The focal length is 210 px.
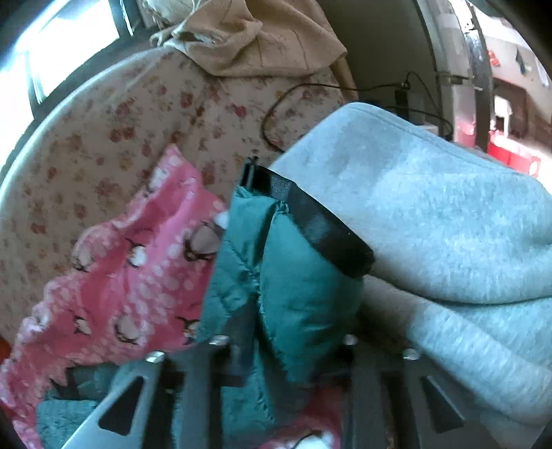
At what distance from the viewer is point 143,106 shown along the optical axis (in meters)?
0.23

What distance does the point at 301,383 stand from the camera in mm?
82

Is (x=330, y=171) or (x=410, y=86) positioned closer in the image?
(x=330, y=171)

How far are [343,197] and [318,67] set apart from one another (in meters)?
0.29

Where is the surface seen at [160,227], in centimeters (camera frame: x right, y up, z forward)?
(-14.6, 2.1, 23.7)

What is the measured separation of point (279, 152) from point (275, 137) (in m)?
0.02

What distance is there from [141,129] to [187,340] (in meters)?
0.32

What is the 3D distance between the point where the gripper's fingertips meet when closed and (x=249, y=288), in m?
0.03

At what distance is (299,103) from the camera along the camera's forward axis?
11.66 inches

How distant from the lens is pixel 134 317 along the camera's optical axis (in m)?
0.23

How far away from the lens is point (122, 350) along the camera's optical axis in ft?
0.77

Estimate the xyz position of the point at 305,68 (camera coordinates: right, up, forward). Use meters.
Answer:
(0.048, 0.302, 0.270)

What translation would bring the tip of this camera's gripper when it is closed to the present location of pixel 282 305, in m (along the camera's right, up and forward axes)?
(0.000, 0.014, -0.052)

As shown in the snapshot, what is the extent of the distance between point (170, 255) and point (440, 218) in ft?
0.89

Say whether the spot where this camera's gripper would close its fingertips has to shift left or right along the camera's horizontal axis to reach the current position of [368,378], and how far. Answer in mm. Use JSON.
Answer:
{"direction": "right", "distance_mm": 30}

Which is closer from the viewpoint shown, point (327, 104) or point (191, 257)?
point (191, 257)

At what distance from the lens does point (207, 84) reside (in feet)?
0.85

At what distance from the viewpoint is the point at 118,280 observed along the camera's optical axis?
0.776ft

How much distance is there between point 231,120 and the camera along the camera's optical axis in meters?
0.27

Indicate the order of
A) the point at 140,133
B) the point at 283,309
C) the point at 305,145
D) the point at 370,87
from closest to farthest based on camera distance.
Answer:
1. the point at 283,309
2. the point at 305,145
3. the point at 140,133
4. the point at 370,87

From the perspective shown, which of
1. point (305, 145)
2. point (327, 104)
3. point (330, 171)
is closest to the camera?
point (330, 171)

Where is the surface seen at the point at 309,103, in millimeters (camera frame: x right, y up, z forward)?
(53, 240, 301)

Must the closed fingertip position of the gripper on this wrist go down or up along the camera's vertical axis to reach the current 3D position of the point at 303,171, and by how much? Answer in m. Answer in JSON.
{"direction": "up", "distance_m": 0.114}

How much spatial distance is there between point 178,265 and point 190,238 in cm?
3.7

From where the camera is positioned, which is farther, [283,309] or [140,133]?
[140,133]

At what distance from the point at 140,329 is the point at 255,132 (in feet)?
1.08

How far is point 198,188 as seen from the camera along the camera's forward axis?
9.32 inches
